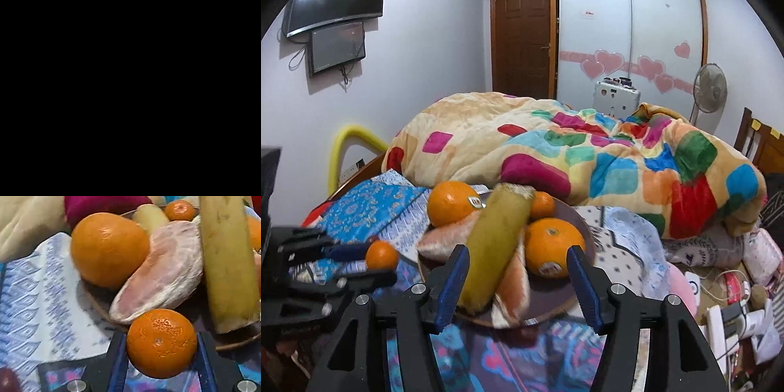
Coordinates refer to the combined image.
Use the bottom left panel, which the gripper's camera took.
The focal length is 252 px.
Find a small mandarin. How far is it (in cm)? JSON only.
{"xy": [162, 343], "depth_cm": 10.6}
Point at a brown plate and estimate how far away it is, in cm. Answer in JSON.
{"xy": [245, 339], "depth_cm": 16.8}
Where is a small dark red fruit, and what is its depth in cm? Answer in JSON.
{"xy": [7, 382], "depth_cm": 13.7}
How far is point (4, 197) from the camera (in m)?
0.379
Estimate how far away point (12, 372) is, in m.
0.144
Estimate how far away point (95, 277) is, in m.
0.183
